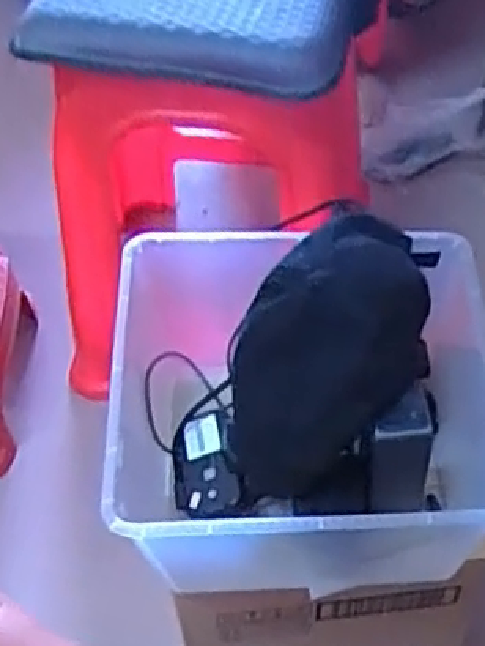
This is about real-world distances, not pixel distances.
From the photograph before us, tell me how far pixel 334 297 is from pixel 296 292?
1.18 inches

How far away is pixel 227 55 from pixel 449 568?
1.822 ft

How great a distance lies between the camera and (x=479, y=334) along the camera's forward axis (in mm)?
833

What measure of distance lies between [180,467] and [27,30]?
1.582 feet

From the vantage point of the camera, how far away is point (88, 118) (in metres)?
1.056

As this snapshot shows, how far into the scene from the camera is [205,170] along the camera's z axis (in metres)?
1.590

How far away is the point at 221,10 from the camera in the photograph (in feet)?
3.308

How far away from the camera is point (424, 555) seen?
68.7 cm

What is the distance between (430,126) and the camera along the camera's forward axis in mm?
1596

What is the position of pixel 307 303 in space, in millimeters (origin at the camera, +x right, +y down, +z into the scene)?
(50, -14, 695)

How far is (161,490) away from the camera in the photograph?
81.6cm

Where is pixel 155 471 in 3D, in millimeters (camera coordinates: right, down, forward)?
(-79, 135, 827)

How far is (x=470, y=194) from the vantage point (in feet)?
5.354

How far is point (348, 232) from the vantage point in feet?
2.464

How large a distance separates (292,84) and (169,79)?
12.4cm

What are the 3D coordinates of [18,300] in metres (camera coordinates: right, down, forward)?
(-0.307, -0.025, 1.336)
